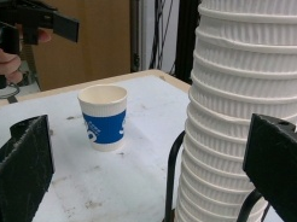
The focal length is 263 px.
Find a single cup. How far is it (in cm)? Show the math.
Position in the image: (104, 116)
Edges: (102, 84), (102, 150)
Size in the image = 150 - 84 = 66 px
Physical size ≈ 10.8 cm
Depth = focal length × physical size / size in the image = 263 × 10.8 / 66 = 43.0 cm
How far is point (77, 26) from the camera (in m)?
0.309
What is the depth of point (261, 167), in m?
0.097
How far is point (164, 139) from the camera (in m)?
0.466
